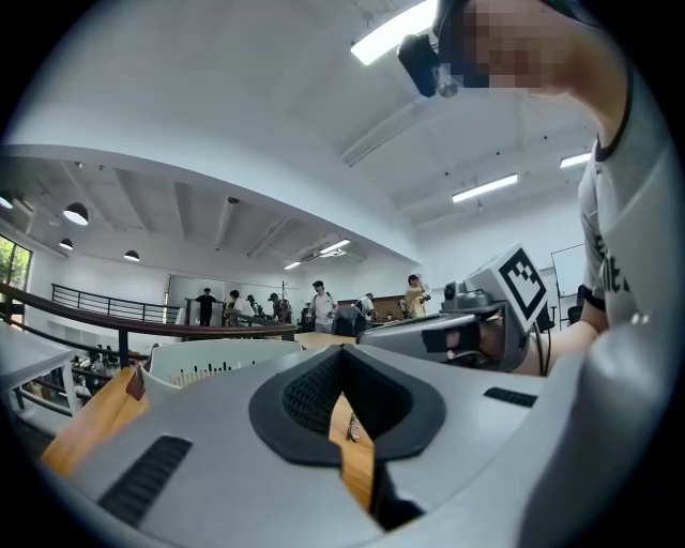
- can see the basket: Yes
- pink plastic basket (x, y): Not in the image
